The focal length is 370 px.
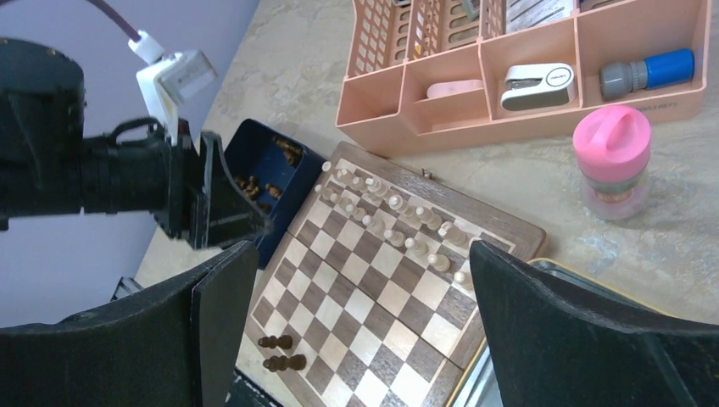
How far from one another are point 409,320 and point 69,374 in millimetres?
332

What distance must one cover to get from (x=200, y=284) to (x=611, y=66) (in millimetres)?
378

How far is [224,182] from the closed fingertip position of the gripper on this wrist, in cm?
21.0

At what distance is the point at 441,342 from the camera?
1.116 feet

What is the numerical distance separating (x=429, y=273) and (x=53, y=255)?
27.45 inches

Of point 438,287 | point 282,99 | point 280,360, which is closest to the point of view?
point 438,287

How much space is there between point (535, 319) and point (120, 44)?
82.8 cm

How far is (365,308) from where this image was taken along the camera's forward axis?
15.61 inches

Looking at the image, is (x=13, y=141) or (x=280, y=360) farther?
(x=280, y=360)

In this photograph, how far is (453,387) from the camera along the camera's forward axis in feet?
1.058

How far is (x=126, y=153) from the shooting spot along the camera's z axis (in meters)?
0.285

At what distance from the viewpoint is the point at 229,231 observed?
1.109 ft

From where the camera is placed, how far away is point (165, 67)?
0.276 meters

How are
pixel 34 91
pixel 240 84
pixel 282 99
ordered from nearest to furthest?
pixel 34 91
pixel 282 99
pixel 240 84

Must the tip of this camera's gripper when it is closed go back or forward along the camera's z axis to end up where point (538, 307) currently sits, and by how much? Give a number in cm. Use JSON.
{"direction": "back", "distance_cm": 6.0}

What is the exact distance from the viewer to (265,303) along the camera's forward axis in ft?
1.579

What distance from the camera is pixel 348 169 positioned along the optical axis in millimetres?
475

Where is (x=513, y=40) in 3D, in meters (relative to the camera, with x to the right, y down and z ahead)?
(0.135, -0.155, 0.335)

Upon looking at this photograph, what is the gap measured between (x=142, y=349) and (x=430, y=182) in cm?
35.4

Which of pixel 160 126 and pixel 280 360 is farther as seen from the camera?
pixel 280 360

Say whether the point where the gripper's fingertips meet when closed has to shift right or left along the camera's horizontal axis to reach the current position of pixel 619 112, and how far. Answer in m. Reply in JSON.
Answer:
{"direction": "right", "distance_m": 0.154}

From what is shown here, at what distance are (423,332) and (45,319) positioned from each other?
73.1 cm

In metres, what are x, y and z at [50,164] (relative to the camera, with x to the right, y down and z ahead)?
(-0.210, -0.030, 0.242)

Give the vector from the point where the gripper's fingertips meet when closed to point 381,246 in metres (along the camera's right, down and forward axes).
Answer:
(0.019, 0.025, 0.260)

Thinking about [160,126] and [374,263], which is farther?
[374,263]

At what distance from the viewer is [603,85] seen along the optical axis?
32.9cm

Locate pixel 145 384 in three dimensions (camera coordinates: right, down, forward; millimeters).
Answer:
(-45, 35, 74)
